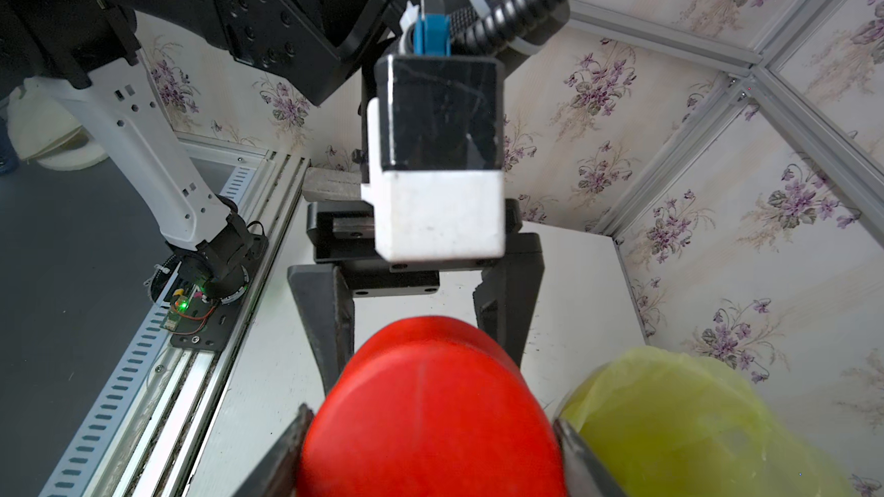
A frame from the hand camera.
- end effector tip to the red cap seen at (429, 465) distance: 25 mm.
